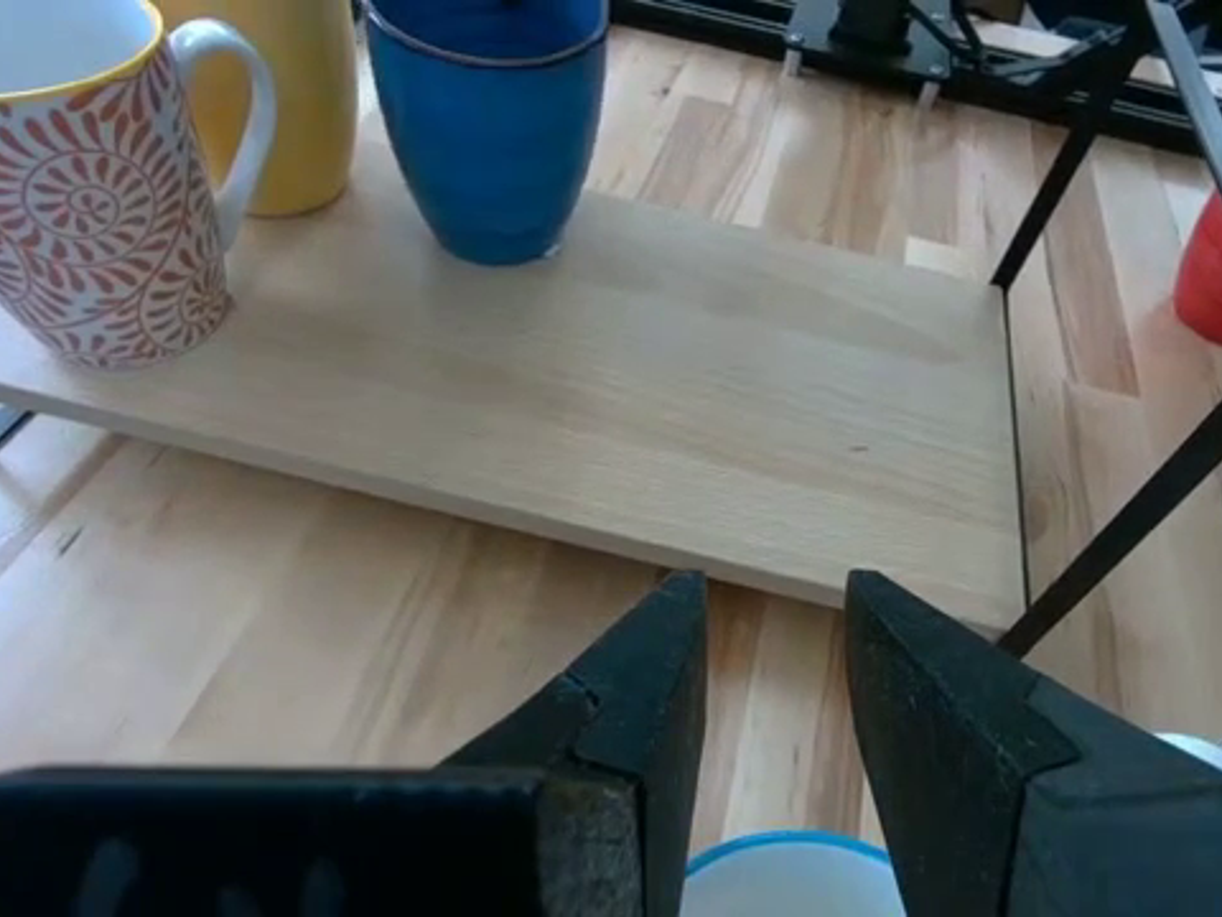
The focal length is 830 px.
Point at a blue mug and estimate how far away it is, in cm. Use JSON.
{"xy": [487, 64], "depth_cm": 28.1}
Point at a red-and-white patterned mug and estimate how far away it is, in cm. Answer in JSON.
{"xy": [47, 154], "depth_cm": 22.7}
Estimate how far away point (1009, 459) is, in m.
0.34
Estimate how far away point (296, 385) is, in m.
0.31
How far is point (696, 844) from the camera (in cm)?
26.4
